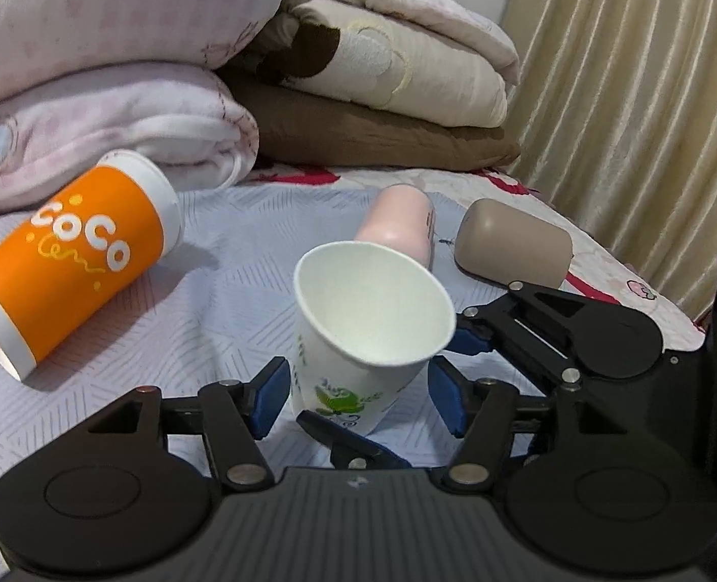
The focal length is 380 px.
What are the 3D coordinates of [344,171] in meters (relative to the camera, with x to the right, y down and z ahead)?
(-0.020, -0.179, 0.545)

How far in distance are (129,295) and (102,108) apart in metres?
0.166

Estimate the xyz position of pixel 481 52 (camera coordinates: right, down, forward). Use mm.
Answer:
(243, -463, 603)

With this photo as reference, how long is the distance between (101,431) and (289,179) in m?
0.413

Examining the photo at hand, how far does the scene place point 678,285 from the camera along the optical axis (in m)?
0.684

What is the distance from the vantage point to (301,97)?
0.466 meters

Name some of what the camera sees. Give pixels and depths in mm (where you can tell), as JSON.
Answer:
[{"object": "curtain", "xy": [655, 90], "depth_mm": 684}, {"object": "white paper cup", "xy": [371, 329]}, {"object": "beige cup", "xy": [513, 247], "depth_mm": 326}, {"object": "pink cup", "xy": [401, 222], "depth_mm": 274}]

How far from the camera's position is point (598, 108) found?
34.78 inches

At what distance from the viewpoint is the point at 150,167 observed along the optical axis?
0.192 meters

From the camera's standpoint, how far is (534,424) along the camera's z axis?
9.1 centimetres

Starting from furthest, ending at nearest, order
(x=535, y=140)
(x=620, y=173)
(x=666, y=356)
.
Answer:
(x=535, y=140)
(x=620, y=173)
(x=666, y=356)

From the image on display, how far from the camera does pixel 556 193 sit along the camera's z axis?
1077 millimetres

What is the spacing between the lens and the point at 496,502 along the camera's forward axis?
2.11 inches

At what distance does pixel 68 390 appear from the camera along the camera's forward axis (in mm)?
146

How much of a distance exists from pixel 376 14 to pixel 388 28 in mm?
30

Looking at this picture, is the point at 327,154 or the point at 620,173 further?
the point at 620,173

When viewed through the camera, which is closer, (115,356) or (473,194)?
(115,356)

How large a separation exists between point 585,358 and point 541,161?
1.188 meters
